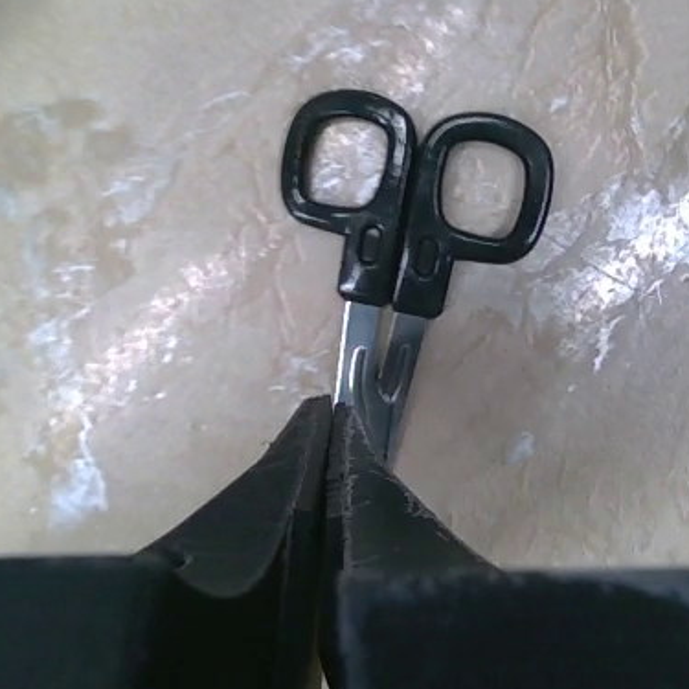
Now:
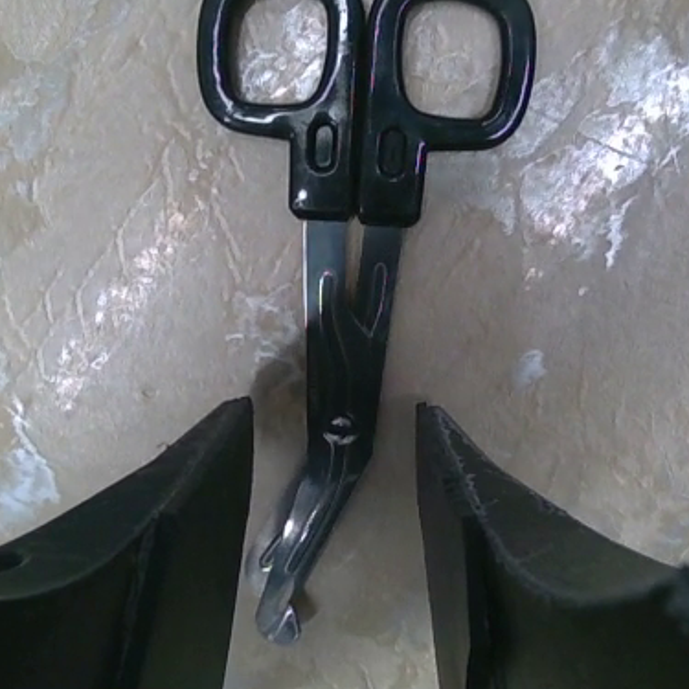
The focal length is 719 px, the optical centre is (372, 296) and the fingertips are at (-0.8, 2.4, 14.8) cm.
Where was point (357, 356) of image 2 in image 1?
[378, 420]
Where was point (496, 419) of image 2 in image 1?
[488, 488]
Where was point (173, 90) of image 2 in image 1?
[257, 183]
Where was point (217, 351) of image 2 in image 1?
[261, 399]
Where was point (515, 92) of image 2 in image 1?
[532, 221]
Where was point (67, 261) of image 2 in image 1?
[148, 308]
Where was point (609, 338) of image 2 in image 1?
[590, 431]
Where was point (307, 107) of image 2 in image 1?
[362, 211]
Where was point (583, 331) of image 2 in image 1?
[568, 422]
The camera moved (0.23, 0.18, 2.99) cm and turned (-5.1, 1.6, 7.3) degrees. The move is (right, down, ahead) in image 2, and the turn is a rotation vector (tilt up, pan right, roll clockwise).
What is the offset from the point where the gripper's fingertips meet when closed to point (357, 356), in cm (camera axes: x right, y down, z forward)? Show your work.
Same point in image 1: (378, 420)
Lens distortion: small, but the point shifts too little to triangulate reliably
Estimated depth ≈ 14.7 cm
Right of the camera = (x - centre x) · depth / focal length = (357 - 372) · 14.7 / 719 = -0.3 cm
Down from the camera = (y - centre y) · depth / focal length = (356 - 296) · 14.7 / 719 = 1.2 cm
From the fingertips = (right, down, depth) - fingertips = (-0.3, 1.2, 14.7) - (-0.8, 2.4, 14.8) = (0.5, -1.2, -0.1) cm
Between the fingers? maybe
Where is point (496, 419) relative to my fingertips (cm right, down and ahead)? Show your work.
Same point in image 1: (488, 488)
Lens distortion: small
With the camera's turn undone = (488, 488) rotated by (5.1, -1.6, -7.3) degrees = (484, 406)
Shift in y = 406 - 419 = -13 px
Pixels from centre = 406 - 296 = 110 px
Depth = (focal length · move down - pixels from centre · move ahead) / shift = (719 · 0.18 - 110 · 2.99) / (-13) = (129.42 - 328.9) / (-13) = -199.48 / (-13) = 15.3 cm
Right of the camera = (x - centre x) · depth / focal length = (496 - 372) · 15.3 / 719 = 2.6 cm
Down from the camera = (y - centre y) · depth / focal length = (419 - 296) · 15.3 / 719 = 2.6 cm
From the fingertips = (right, down, depth) - fingertips = (2.6, 2.6, 15.3) - (-0.8, 2.4, 14.8) = (3.4, 0.2, 0.5) cm
Between the fingers? maybe
